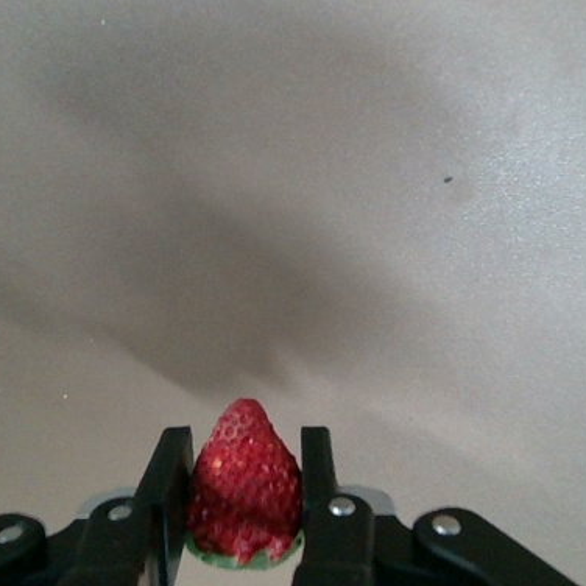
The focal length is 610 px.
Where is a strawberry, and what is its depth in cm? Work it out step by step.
Position in the image: (245, 493)
Endpoints: (244, 399), (244, 564)
Size in the image = 564 - 399 = 165 px
Actual size ~ 3.7 cm
Distance = focal length * actual size / size in the image = 610 * 3.7 / 165 = 13.7 cm
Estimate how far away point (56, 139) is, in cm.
19.2
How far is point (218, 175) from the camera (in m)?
0.188
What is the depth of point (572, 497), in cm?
19.5
